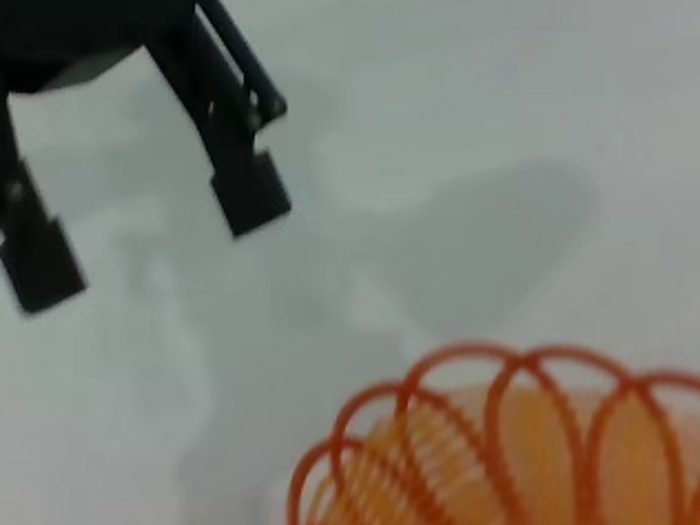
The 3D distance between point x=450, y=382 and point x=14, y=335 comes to 0.160 meters.
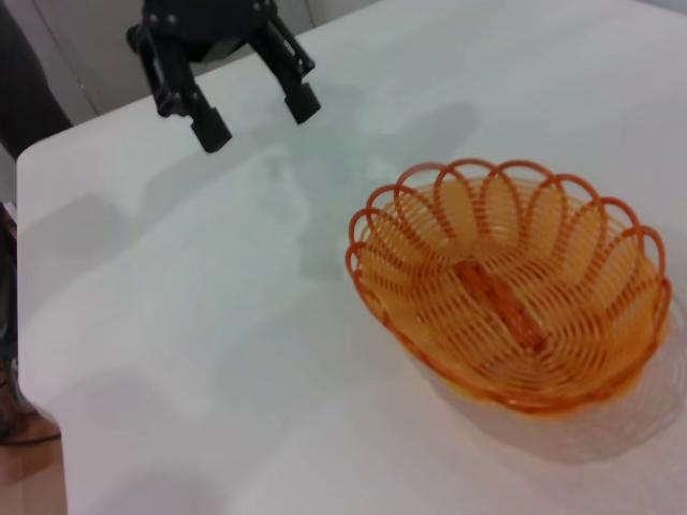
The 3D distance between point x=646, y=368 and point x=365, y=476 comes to 0.148 meters.
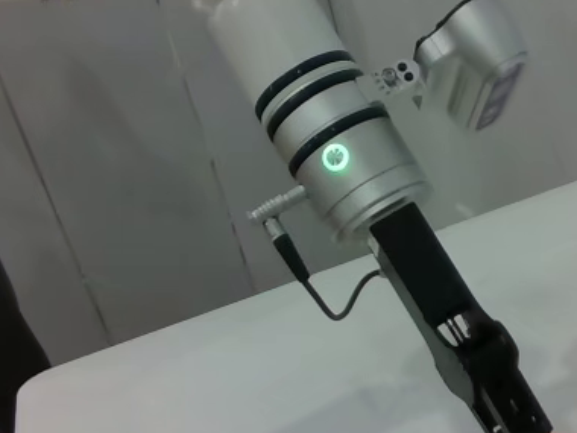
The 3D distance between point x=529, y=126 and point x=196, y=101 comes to 1.097 meters.
